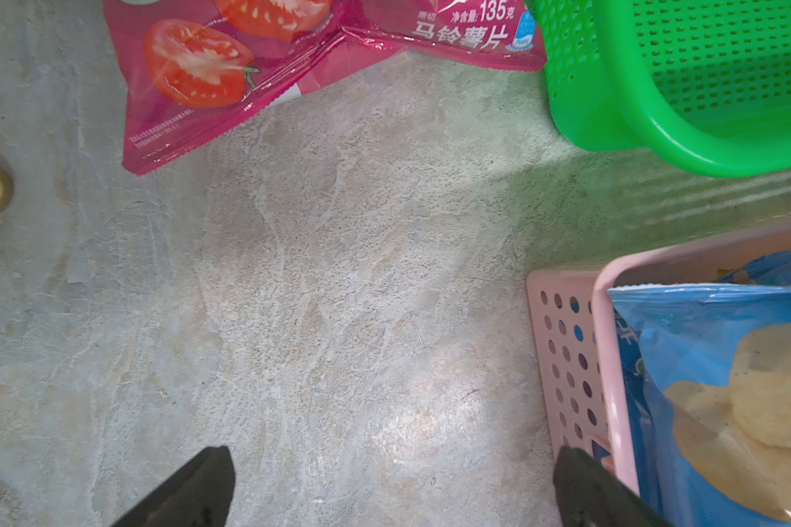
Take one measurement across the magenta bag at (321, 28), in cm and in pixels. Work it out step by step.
True size: about 16.9 cm
Edge pixels: (117, 54), (524, 3)
Apparent size = sqrt((524 - 117)^2 + (54 - 3)^2) = 410 px
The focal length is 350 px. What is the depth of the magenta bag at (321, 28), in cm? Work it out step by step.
Distance = focal length * true size / apparent size = 350 * 16.9 / 410 = 14.4 cm
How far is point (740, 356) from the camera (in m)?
0.136
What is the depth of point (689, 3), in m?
0.257
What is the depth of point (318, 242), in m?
0.215
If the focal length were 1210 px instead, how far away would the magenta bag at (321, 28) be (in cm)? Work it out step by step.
Distance = focal length * true size / apparent size = 1210 * 16.9 / 410 = 49.9 cm
